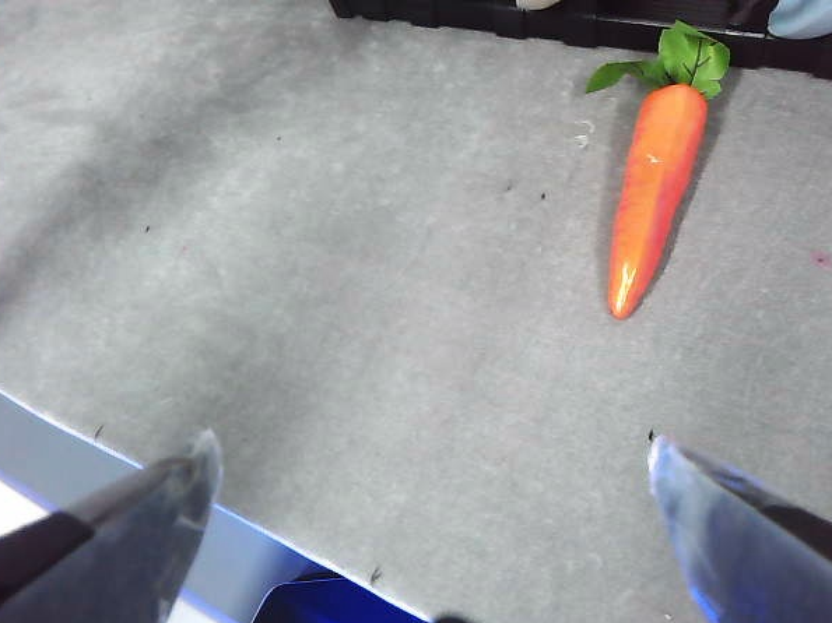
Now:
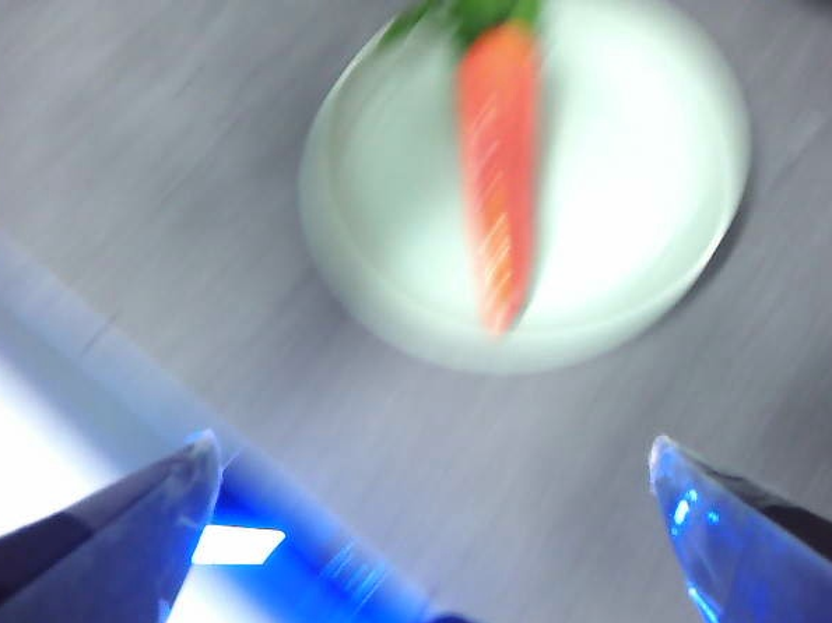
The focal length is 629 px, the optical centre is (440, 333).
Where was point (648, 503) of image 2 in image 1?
on the gripper
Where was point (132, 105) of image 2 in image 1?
[104, 262]
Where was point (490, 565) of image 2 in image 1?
[421, 513]
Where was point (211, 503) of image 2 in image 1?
on the gripper
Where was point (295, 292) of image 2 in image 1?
[241, 356]
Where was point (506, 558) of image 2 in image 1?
[432, 504]
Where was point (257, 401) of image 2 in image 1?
[225, 444]
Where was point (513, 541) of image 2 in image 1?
[435, 489]
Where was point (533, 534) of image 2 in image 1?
[449, 479]
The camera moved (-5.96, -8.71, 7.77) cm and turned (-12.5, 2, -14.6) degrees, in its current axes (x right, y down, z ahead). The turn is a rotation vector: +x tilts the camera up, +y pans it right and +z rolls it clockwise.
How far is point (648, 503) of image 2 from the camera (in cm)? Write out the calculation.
Match in image 1: it moves with the camera, so can't triangulate
Depth by eye ~ 10.2 cm
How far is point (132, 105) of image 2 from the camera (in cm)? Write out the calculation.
Match in image 1: (104, 262)
Lens distortion: small
With the camera's turn undone = (104, 262) rotated by (12.5, -2, 14.6) degrees = (101, 21)
Shift in y = 21 - 105 = -84 px
Pixels from centre = 21 - 333 = -312 px
Depth = (focal length * move down - pixels from centre * move ahead) / shift = (629 * (-8.71) - (-312) * 7.77) / (-84) = (-5478.59 - (-2424.24)) / (-84) = -3054.35 / (-84) = 36.4 cm
